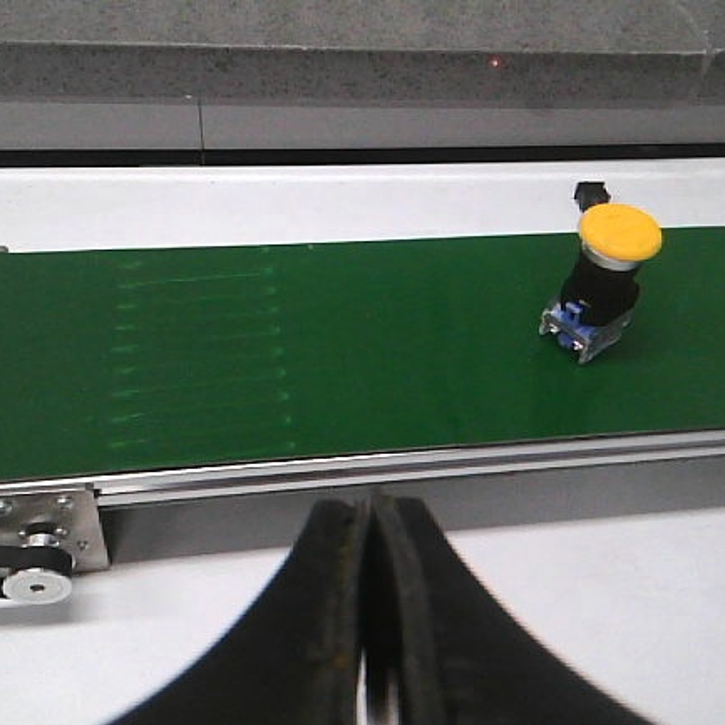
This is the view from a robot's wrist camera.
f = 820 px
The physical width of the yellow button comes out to 3cm.
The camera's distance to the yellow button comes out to 36cm.
